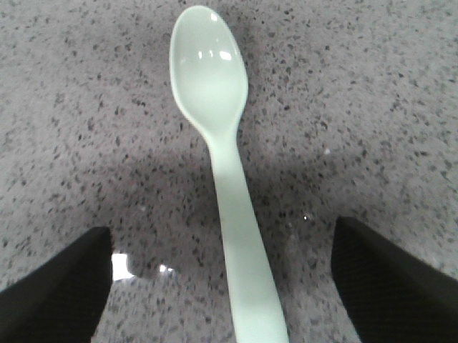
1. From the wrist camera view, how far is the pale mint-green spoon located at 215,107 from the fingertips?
2.4 inches.
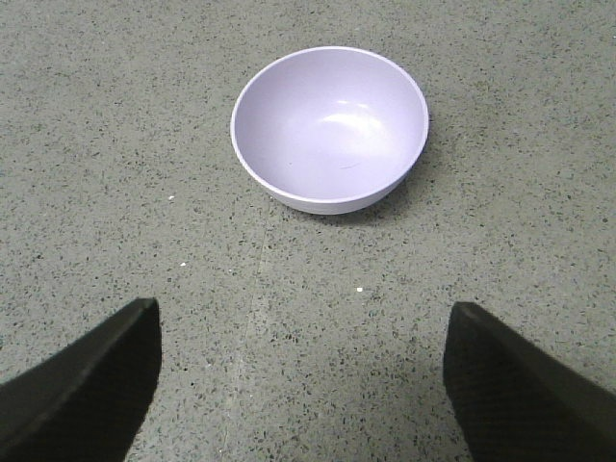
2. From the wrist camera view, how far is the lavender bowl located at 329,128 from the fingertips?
10.7 inches.
